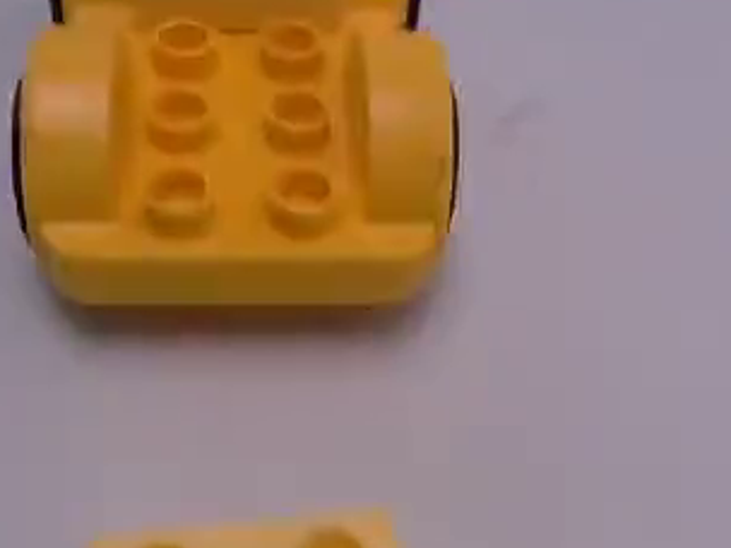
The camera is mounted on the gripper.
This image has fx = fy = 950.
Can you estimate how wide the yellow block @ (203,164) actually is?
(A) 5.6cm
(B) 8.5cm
A
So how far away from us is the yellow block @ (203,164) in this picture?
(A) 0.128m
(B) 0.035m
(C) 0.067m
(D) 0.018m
A
